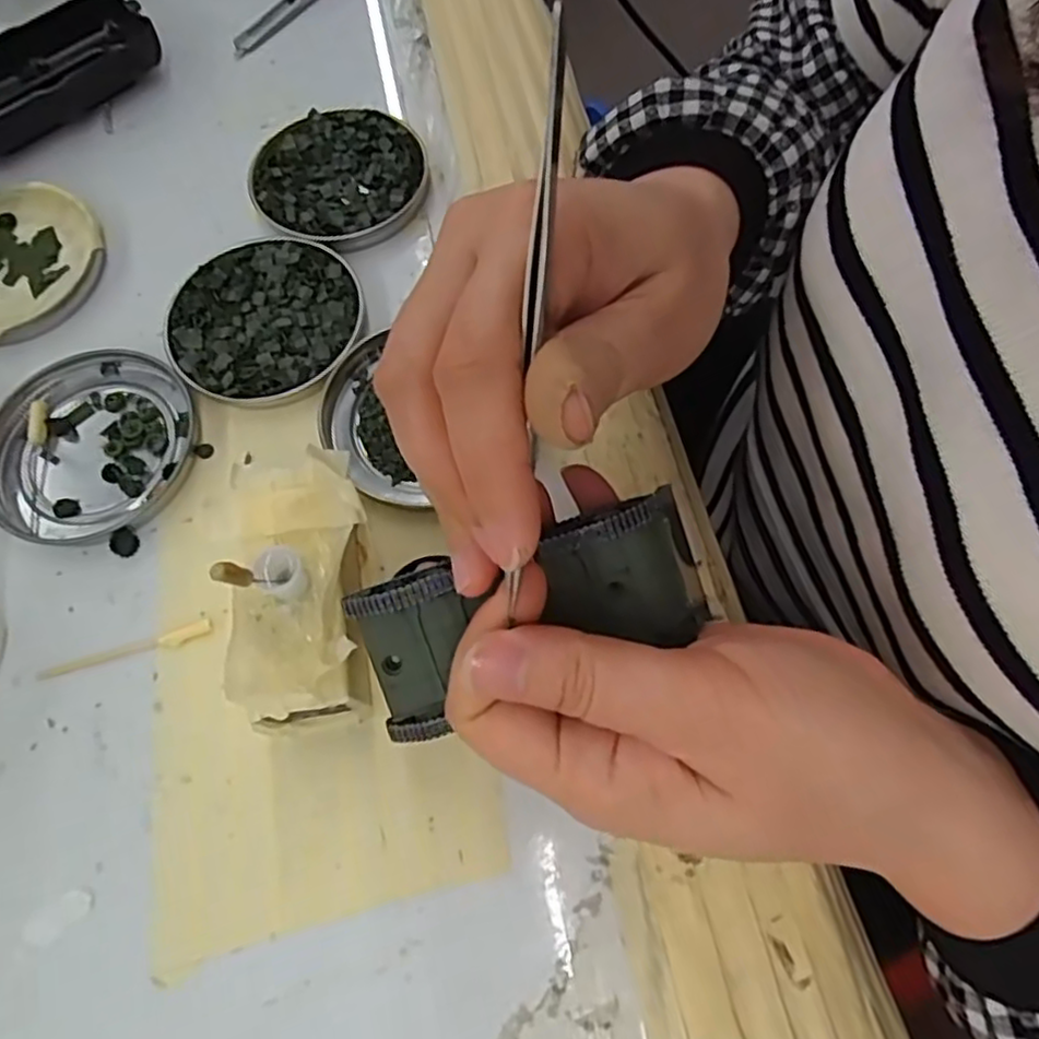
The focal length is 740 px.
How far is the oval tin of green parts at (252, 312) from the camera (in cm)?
30.2
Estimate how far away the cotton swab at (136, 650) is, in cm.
25.3
